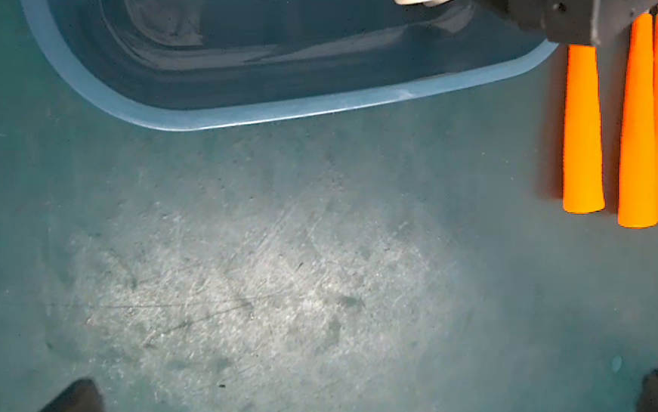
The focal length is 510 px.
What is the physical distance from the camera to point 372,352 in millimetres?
334

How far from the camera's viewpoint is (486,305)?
0.357 meters

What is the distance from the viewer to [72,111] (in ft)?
0.798

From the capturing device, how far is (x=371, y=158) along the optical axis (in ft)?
0.989

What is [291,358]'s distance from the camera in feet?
1.033

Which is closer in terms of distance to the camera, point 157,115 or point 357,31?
point 157,115

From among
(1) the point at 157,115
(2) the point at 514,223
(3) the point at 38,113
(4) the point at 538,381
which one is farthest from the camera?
(4) the point at 538,381

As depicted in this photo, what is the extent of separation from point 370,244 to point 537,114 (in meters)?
0.142

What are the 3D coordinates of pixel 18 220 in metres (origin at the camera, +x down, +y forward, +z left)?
(0.004, 0.248, 0.144)

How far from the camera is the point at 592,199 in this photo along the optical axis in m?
0.340

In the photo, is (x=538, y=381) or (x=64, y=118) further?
(x=538, y=381)

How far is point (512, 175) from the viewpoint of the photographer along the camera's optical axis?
33.9 centimetres

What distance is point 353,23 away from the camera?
274 millimetres

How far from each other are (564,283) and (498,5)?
0.288m

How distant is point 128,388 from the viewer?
0.286 metres

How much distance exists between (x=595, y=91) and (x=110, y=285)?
31.4 centimetres

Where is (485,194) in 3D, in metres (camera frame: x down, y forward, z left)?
(-0.009, 0.336, -0.105)

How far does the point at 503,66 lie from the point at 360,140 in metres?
0.094

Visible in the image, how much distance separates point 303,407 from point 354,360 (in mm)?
39

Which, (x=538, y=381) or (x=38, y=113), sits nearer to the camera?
(x=38, y=113)

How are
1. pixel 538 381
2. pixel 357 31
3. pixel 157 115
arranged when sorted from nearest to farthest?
pixel 157 115 < pixel 357 31 < pixel 538 381

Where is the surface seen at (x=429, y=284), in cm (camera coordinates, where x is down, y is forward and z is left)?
(4.6, 33.7, -6.7)

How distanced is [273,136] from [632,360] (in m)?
0.350
